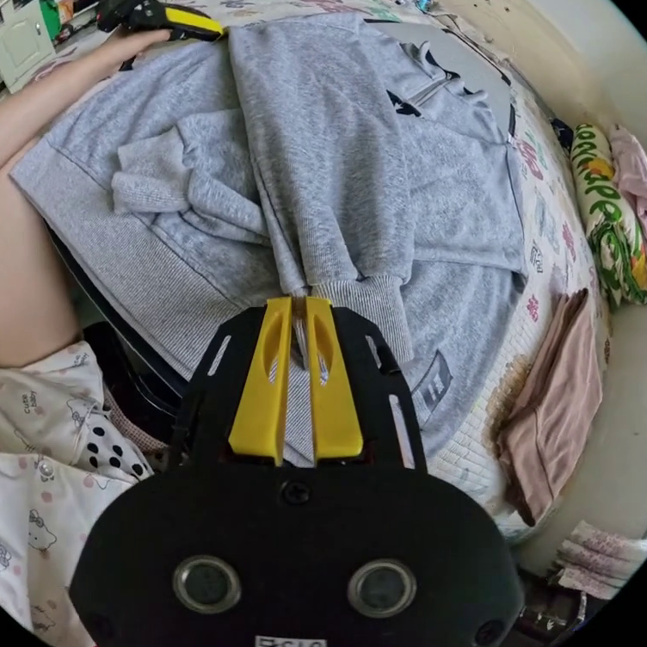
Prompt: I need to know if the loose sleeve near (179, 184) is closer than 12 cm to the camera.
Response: no

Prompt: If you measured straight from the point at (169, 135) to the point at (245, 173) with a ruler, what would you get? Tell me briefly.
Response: Roughly 11.2 cm in a straight line.

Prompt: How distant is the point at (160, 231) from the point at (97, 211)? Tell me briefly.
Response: Close to 10.3 cm.

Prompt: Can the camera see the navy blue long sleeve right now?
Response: no

